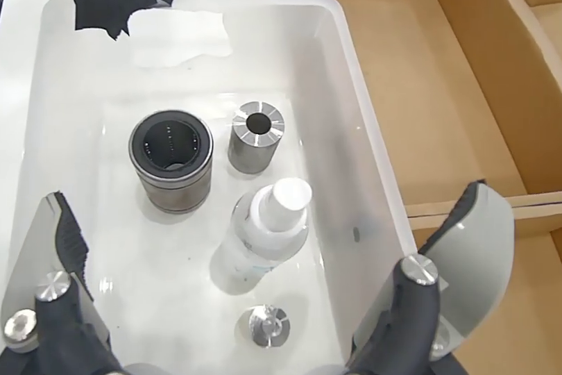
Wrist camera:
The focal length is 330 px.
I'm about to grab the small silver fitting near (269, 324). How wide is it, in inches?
1.0
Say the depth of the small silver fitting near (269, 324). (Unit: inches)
7.6
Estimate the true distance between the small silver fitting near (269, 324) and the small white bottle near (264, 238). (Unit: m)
0.076
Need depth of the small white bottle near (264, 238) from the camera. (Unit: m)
0.147
